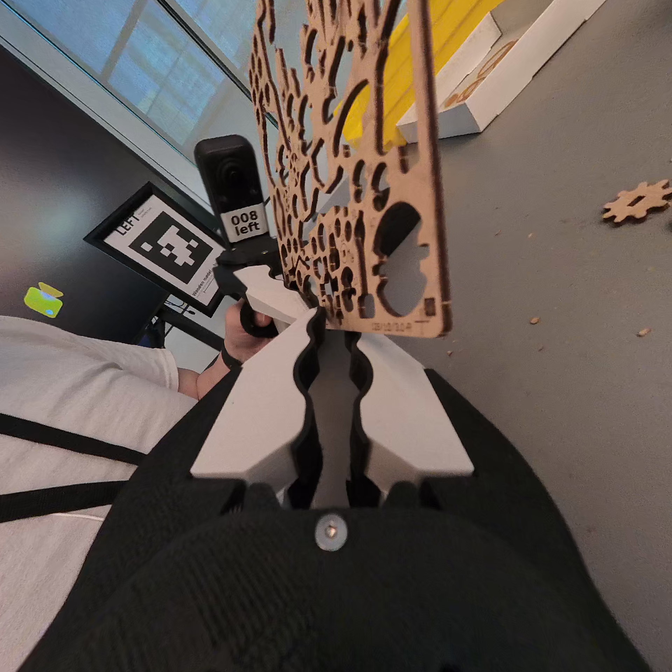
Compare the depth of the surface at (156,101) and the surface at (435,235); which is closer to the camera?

The surface at (435,235).

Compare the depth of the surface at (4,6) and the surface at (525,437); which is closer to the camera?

The surface at (525,437).

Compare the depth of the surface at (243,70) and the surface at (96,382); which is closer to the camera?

The surface at (96,382).

